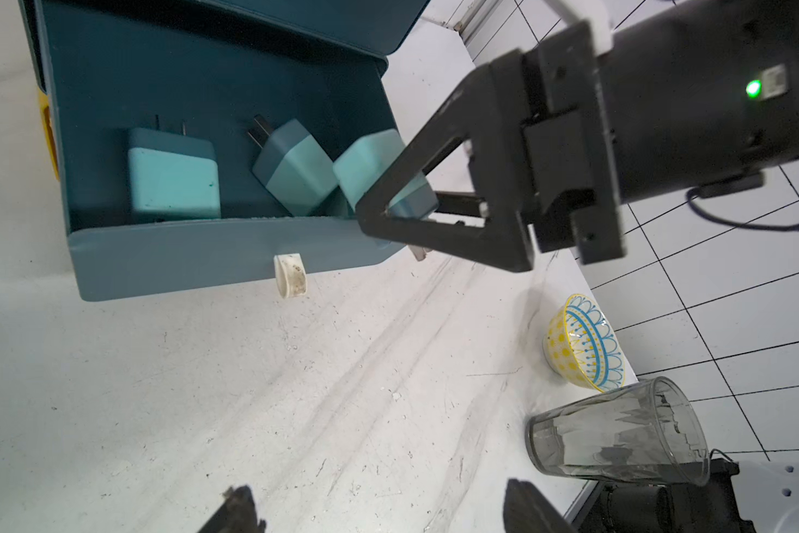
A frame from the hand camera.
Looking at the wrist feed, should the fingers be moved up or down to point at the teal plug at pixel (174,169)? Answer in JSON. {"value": "up"}
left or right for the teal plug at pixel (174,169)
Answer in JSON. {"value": "left"}
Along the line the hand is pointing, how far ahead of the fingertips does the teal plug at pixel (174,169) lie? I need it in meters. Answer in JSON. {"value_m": 0.089}
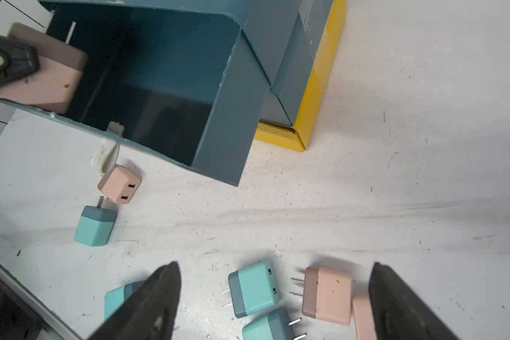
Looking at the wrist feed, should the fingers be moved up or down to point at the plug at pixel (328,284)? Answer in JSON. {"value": "down"}
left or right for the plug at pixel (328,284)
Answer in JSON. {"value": "right"}
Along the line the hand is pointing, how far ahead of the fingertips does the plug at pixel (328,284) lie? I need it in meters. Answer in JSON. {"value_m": 0.103}
